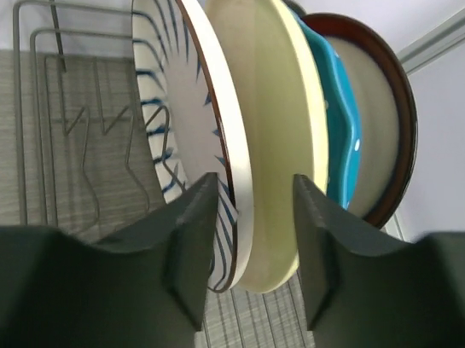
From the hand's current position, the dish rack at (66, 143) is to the left.
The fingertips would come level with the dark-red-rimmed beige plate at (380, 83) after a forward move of 0.104 m.
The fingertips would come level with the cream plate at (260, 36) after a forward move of 0.058 m.
